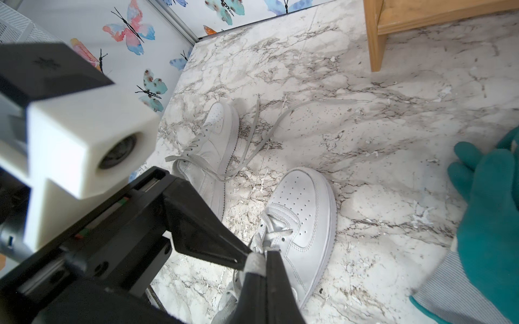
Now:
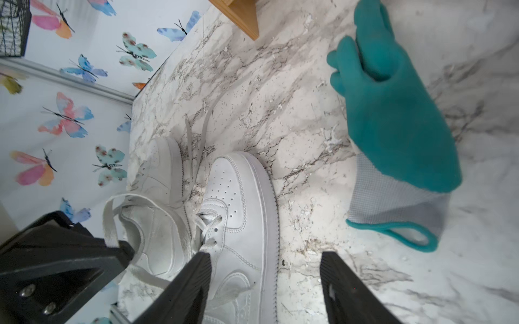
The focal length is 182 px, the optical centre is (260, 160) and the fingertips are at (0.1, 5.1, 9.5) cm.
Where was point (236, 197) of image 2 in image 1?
[310, 219]
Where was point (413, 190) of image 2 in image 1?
[496, 314]
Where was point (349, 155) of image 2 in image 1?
[436, 242]
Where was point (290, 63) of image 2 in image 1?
[406, 120]
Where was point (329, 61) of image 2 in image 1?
[458, 150]
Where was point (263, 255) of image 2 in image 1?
[313, 280]
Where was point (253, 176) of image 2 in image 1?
[328, 206]
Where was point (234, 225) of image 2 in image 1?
[300, 243]
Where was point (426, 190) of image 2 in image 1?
[509, 321]
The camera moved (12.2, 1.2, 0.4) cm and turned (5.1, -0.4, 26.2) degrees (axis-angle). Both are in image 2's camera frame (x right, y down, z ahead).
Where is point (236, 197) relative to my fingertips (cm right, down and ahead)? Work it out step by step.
Match in image 1: (310, 219)
Lens distortion: small
With the camera's turn undone = (310, 219) rotated by (-5.1, 0.4, -26.2) degrees = (338, 207)
Shift in x = 338 - 236 = 102 px
Pixels from centre = 338 - 260 = 78 px
Depth = (focal length * move right - pixels from centre * move ahead) / shift = (182 * 12.2 - 78 * 0.4) / 102 = (2220.4 - 31.2) / 102 = 2189.2 / 102 = 21.5 cm
Right of the camera ~ -2.9 cm
Down from the camera ~ 4.0 cm
Offset = (right, down, depth) - fingertips = (-2.9, 4.0, 21.5) - (0.1, 5.1, 9.5) = (-3.0, -1.1, 12.0) cm
If I closed now, would that point be between the fingertips? no
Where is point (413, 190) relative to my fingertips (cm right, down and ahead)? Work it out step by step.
Match in image 1: (496, 314)
Lens distortion: small
With the camera's turn undone = (496, 314) rotated by (-5.1, 0.4, -26.2) degrees = (563, 212)
Shift in x = 563 - 413 = 150 px
Pixels from centre = 563 - 260 = 303 px
Depth = (focal length * move right - pixels from centre * move ahead) / shift = (182 * 12.2 - 303 * 0.4) / 150 = (2220.4 - 121.2) / 150 = 2099.2 / 150 = 14.0 cm
Right of the camera ~ 11.8 cm
Down from the camera ~ 2.1 cm
Offset = (right, down, depth) - fingertips = (11.8, 2.1, 14.0) - (0.1, 5.1, 9.5) = (11.7, -3.0, 4.5) cm
If I closed now, would that point be between the fingertips? no
